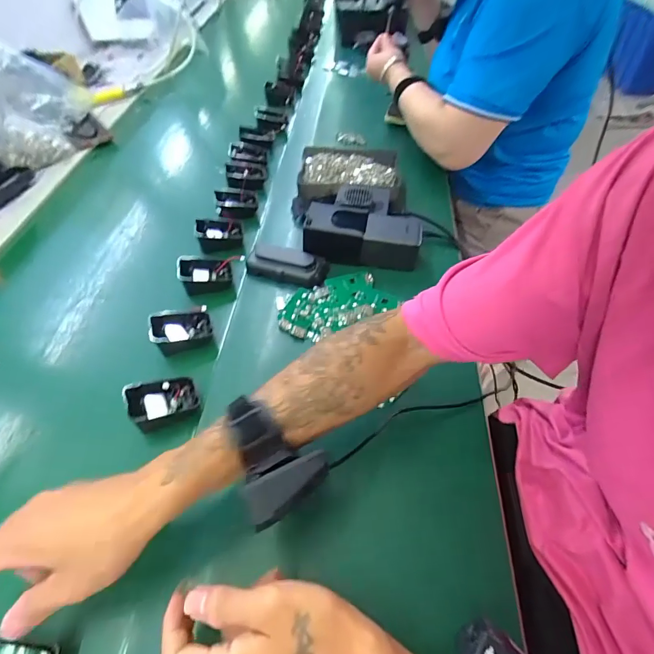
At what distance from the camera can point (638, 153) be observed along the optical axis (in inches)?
9.05

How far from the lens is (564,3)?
526 millimetres

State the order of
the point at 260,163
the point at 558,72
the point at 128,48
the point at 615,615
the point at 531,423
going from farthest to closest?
1. the point at 128,48
2. the point at 260,163
3. the point at 558,72
4. the point at 531,423
5. the point at 615,615

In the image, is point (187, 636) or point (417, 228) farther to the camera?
point (417, 228)

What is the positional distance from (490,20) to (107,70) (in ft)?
3.791

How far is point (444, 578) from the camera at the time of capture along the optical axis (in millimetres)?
369

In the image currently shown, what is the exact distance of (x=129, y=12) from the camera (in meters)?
1.226

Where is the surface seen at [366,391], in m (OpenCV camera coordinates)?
(0.033, 0.053, 0.333)

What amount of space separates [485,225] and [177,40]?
103.3 centimetres

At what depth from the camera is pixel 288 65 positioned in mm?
1025

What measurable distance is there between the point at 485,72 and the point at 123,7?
3.980 feet

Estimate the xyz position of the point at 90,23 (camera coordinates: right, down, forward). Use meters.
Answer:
(-0.756, -0.970, 1.281)

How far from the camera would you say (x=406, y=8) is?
3.021 feet

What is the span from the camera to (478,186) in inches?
30.18

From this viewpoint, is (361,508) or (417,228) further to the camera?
(417,228)

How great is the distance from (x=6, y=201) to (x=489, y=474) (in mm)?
871

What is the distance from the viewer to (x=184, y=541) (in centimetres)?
37.0

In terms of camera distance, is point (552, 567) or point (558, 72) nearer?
point (552, 567)

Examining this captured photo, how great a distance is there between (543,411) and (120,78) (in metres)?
1.456

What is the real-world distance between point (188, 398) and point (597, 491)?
424mm

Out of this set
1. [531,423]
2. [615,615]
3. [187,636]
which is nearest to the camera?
[187,636]

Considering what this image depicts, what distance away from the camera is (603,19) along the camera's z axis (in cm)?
54.8

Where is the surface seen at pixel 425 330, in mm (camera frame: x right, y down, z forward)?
(78, 3, 317)
